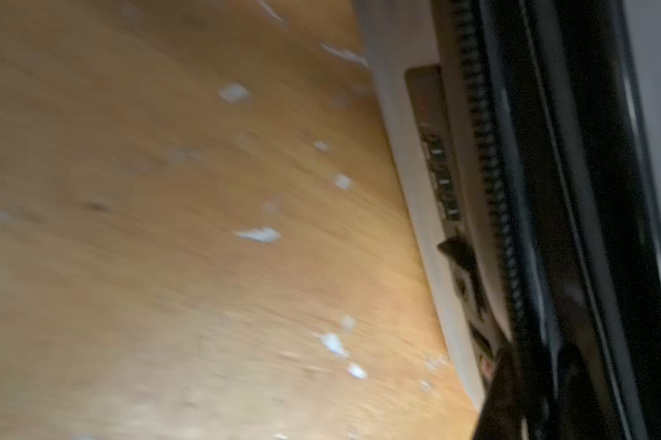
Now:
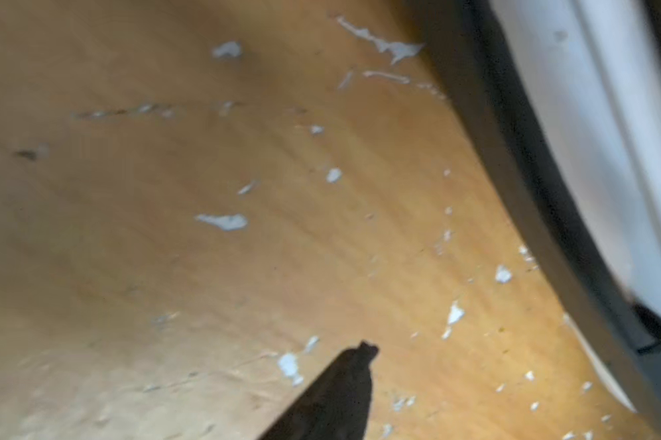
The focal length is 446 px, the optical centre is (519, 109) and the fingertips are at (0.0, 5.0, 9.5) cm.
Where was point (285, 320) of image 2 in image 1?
[323, 306]
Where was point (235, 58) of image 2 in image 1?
[242, 98]
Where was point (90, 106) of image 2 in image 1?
[135, 159]
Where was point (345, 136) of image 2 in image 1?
[348, 147]
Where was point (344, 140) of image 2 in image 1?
[347, 151]
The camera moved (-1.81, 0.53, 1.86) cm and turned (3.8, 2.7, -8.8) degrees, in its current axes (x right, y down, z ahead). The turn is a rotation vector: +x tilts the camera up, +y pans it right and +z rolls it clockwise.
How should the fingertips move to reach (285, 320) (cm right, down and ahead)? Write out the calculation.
In image 1: (323, 306)
Lens distortion: small, but non-square pixels can throw off triangulation
Estimated depth ~ 14.1 cm
Right of the camera ~ -7.4 cm
Down from the camera ~ 6.3 cm
From the fingertips = (right, down, depth) - fingertips = (-7.4, 6.3, 14.1) - (0.0, 5.0, 9.5) = (-7.4, 1.3, 4.6) cm
Is that point where the fingertips would close? no
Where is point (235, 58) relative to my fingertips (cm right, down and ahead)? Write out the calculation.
In image 1: (242, 98)
Lens distortion: small, but non-square pixels can throw off triangulation
Estimated depth ~ 12.9 cm
Right of the camera = (x - centre x) * depth / focal length = (235 - 519) * 12.9 / 446 = -8.2 cm
Down from the camera = (y - centre y) * depth / focal length = (58 - 109) * 12.9 / 446 = -1.5 cm
From the fingertips = (right, down, depth) - fingertips = (-8.2, -1.5, 12.9) - (0.0, 5.0, 9.5) = (-8.2, -6.5, 3.4) cm
Is that point where the fingertips would close? no
